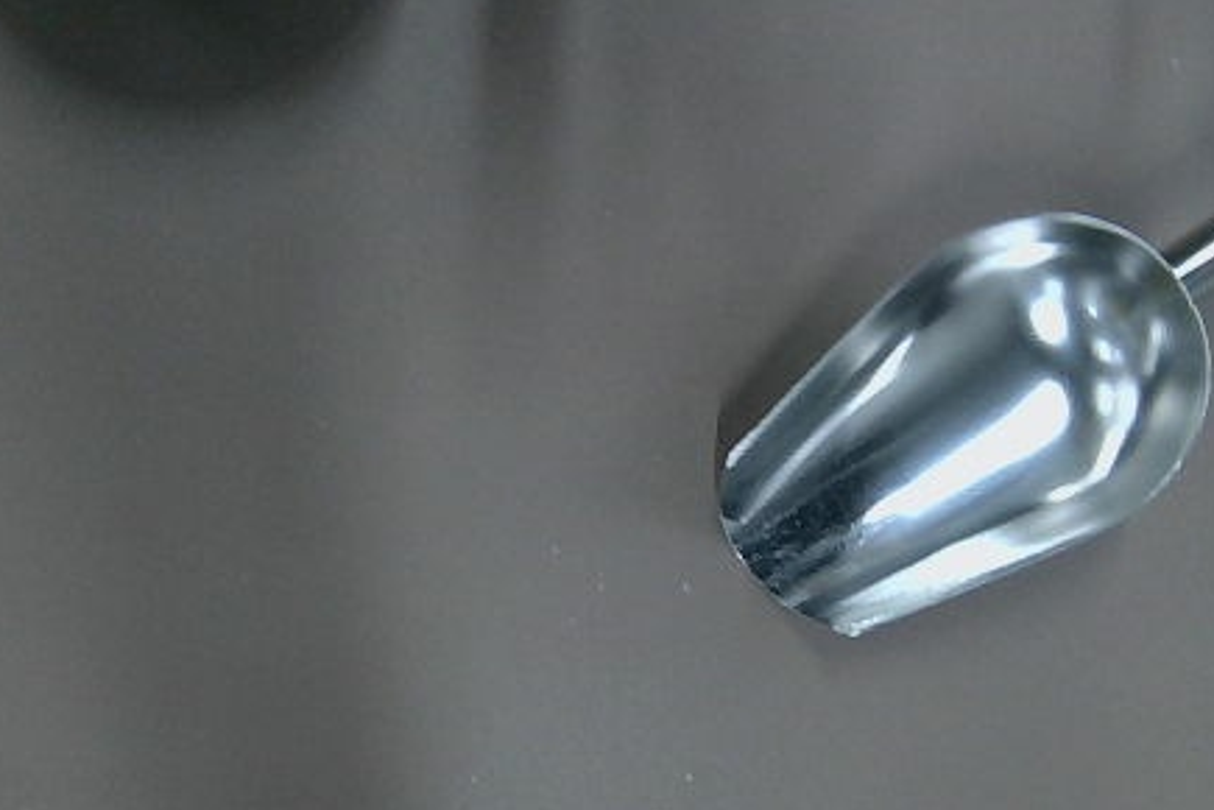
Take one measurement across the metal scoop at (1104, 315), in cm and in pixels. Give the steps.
True span ≈ 8.3 cm
Endpoints: (1059, 213), (1173, 471)
Apparent span = √((1173 − 1059)² + (471 − 213)²) = 282 px
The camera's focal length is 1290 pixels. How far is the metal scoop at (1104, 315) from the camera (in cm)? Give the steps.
Depth = focal length × true span / apparent span = 1290 × 8.3 / 282 = 38.0 cm
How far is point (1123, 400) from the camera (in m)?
0.39
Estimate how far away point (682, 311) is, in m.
0.41
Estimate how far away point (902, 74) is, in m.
0.40
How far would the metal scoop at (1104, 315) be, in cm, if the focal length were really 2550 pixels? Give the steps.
Depth = focal length × true span / apparent span = 2550 × 8.3 / 282 = 75.1 cm
